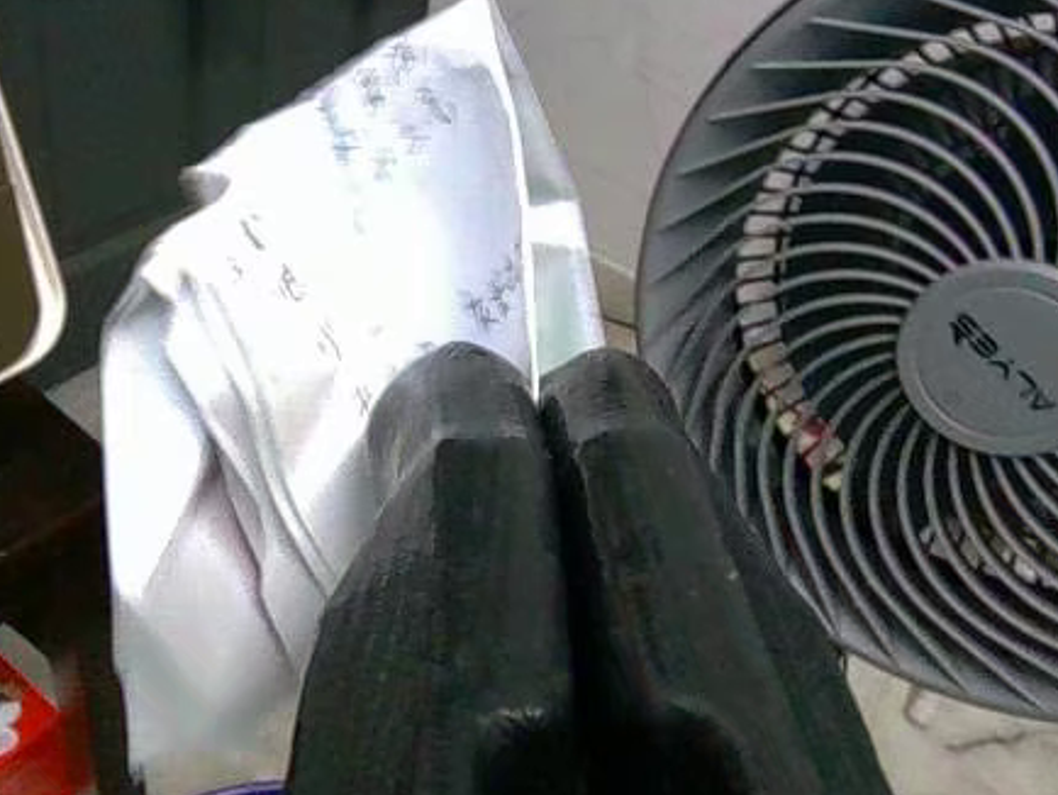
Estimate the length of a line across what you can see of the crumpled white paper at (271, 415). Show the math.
True size ≈ 8.3 cm
Edges: (112, 616), (530, 88)
Size in pixels = sqrt((530 - 112)^2 + (616 - 88)^2) = 673 px
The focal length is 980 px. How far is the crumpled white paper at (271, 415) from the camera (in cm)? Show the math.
Depth = focal length * true size / size in pixels = 980 * 8.3 / 673 = 12.1 cm
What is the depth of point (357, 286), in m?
0.120
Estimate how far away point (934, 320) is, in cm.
30.9
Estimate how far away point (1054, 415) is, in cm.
29.4
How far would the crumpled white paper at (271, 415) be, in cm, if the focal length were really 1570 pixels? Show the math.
Depth = focal length * true size / size in pixels = 1570 * 8.3 / 673 = 19.4 cm
